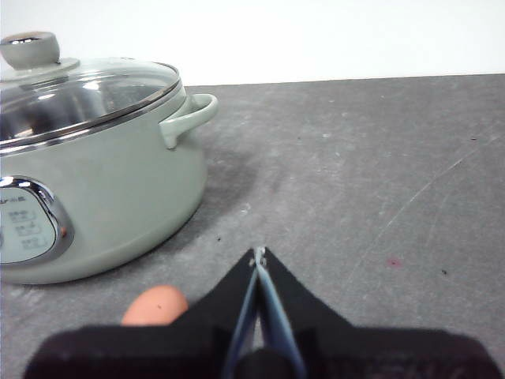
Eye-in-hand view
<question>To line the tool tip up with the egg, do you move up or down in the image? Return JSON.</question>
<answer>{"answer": "down"}</answer>
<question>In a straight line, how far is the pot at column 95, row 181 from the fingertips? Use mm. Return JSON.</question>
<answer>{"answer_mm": 183}</answer>
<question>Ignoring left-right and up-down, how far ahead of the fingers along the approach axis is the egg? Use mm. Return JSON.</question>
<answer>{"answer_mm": 78}</answer>
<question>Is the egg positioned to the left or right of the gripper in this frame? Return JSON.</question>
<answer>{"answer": "left"}</answer>
